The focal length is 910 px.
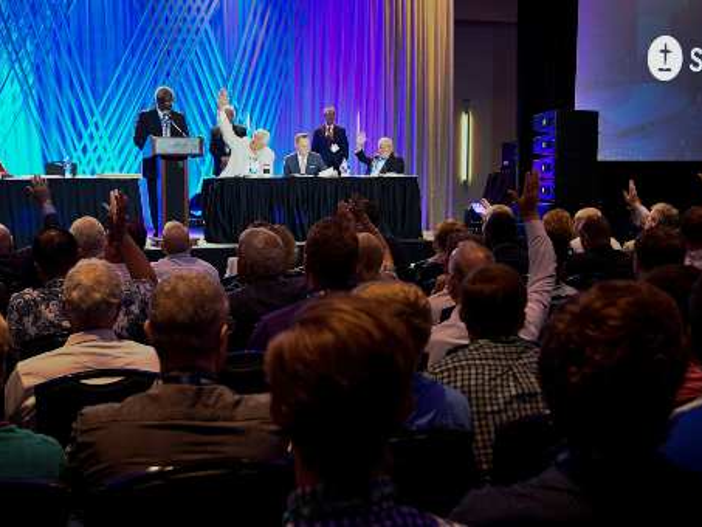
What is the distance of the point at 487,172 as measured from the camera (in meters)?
13.8

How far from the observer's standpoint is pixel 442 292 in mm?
3785

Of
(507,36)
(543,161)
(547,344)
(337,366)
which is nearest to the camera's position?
(337,366)

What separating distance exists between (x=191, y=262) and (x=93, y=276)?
2155 mm

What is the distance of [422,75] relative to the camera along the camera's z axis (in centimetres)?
1166

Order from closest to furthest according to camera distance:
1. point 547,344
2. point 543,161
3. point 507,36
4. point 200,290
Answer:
point 547,344
point 200,290
point 543,161
point 507,36

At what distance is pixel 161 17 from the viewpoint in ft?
37.0

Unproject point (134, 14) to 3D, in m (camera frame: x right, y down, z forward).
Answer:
(-2.66, -3.05, 11.19)

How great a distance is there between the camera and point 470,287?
2.43 meters

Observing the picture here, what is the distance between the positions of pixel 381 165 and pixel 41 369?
25.2 ft

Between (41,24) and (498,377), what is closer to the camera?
(498,377)

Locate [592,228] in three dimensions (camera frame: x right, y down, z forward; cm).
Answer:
(121, -17, 455)

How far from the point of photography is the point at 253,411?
6.00 ft

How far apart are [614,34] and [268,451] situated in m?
9.84

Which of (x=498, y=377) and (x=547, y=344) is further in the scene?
(x=498, y=377)

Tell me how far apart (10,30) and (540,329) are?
9.16m

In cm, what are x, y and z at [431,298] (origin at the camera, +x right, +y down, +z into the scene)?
(32, 14, 365)

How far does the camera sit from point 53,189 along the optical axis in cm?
816

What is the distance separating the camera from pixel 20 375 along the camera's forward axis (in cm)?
254

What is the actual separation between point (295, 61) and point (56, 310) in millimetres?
8812

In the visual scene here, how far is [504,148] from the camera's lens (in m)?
11.9

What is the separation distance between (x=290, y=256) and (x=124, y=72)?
7794 mm

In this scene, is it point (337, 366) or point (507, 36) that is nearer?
point (337, 366)
